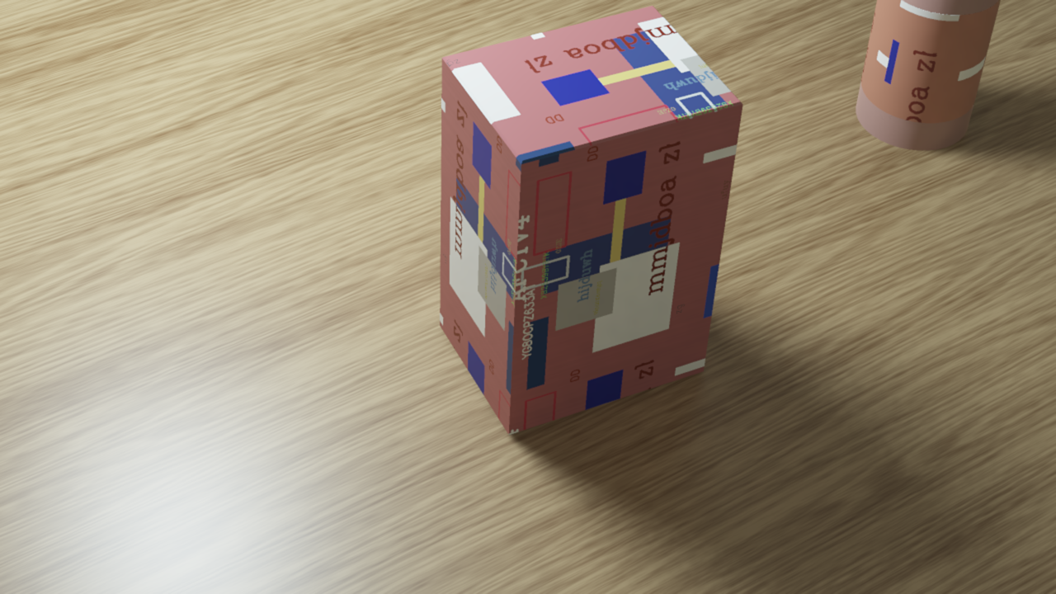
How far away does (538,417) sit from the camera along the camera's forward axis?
65.4 centimetres

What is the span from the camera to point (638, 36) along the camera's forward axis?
0.621 meters

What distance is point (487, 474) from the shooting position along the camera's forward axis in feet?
2.100

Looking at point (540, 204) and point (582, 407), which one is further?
point (582, 407)

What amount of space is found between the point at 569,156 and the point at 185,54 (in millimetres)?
300

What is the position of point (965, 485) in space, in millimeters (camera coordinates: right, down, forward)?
(155, 67, 645)

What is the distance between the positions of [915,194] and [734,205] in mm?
78

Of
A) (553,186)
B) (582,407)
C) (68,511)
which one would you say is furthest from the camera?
(582,407)

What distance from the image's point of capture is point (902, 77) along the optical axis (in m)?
0.764

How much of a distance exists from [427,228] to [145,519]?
180mm

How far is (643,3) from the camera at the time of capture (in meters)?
0.861

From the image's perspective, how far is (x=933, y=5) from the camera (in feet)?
2.417

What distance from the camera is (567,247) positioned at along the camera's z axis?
0.603 meters

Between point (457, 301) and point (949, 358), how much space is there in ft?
0.623

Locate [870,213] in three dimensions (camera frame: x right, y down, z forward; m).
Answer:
(0.142, -0.035, 0.754)

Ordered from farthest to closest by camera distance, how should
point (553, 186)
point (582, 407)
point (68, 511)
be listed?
1. point (582, 407)
2. point (68, 511)
3. point (553, 186)

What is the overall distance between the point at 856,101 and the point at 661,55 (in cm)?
22.2

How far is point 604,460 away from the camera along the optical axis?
0.647 meters

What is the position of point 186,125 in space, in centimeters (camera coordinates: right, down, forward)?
(-14.7, -7.3, 77.9)

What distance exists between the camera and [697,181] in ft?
2.003

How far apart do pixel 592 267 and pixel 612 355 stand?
4.8cm

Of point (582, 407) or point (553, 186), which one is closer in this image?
point (553, 186)

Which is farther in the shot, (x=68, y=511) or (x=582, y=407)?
(x=582, y=407)
